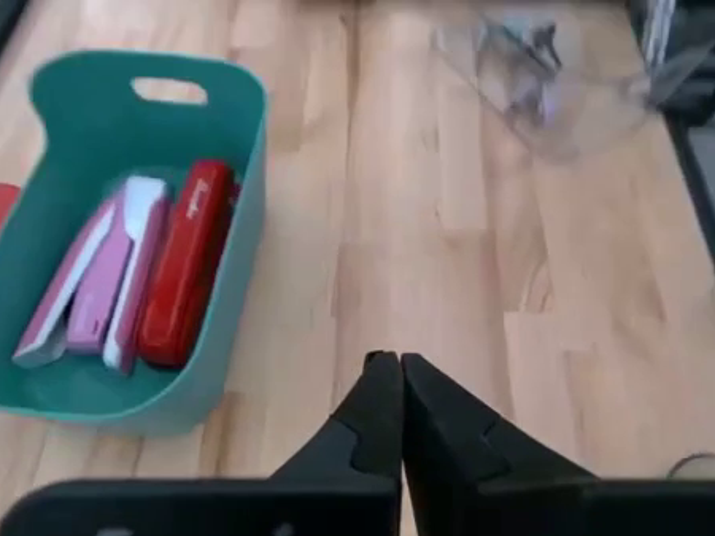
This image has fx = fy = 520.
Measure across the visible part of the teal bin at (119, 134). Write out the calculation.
True span ≈ 27.9 cm
Edges: (44, 417), (108, 52)
Span in the image = √((108 − 44)² + (417 − 52)²) = 371 px
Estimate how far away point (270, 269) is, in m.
0.44
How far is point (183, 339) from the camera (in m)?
0.37
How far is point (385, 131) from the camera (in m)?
0.52
